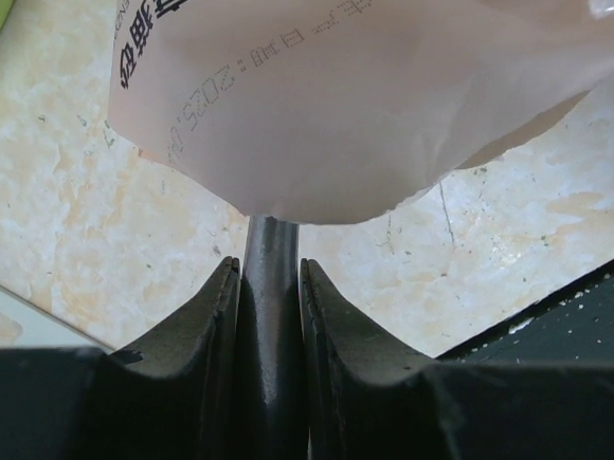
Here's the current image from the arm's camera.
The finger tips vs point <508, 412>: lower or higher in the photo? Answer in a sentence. The finger tips are higher in the photo.
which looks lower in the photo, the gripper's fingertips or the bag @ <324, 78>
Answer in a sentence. The gripper's fingertips are lower in the photo.
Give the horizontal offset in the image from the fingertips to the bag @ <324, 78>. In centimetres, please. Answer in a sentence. Laterally, the bag @ <324, 78> lies away from the gripper tips by 1.0 cm to the right.
